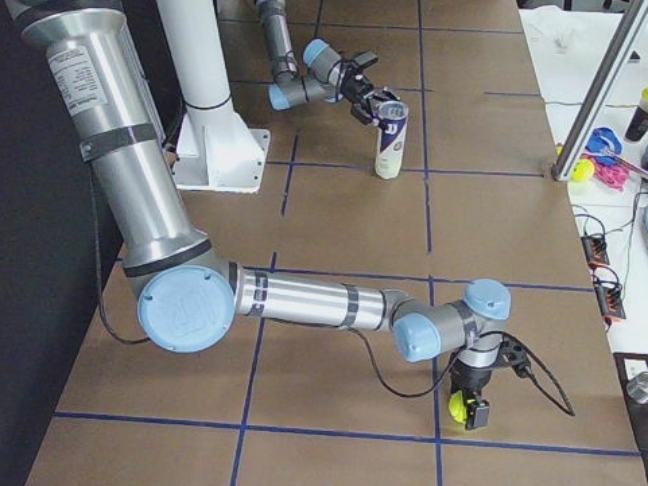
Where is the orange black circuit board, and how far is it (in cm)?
(594, 245), 138.1 cm
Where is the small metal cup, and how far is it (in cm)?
(645, 387), 108.5 cm
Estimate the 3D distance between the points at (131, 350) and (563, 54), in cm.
197.5
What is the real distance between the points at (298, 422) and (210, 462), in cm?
18.8
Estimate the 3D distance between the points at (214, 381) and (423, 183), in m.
0.803
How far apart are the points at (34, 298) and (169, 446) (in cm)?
44.6
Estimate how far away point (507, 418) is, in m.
1.035
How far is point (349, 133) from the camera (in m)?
1.559
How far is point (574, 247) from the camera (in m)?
1.301
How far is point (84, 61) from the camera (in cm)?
54.8
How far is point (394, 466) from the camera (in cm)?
97.9
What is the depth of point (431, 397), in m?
1.059
